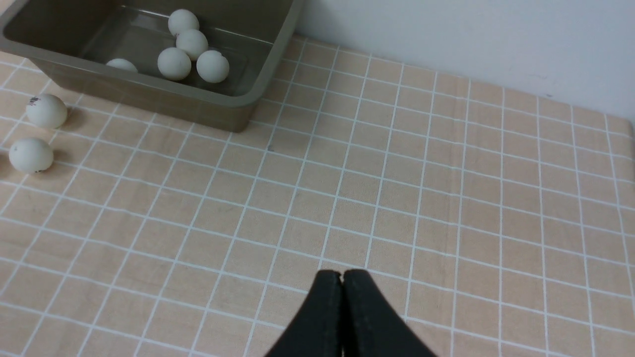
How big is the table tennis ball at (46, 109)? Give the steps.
Real span ~ 3.7 cm
Endpoints: (46, 94), (46, 128)
Span in pixels = 128 - 94 = 34 px
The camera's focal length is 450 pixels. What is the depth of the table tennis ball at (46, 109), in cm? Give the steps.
Depth = focal length * real span / span in pixels = 450 * 3.7 / 34 = 49.0 cm
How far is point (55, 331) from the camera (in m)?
0.413
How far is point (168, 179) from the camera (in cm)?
50.7
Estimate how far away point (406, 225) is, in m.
0.505
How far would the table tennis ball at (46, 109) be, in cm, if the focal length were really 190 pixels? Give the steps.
Depth = focal length * real span / span in pixels = 190 * 3.7 / 34 = 20.7 cm
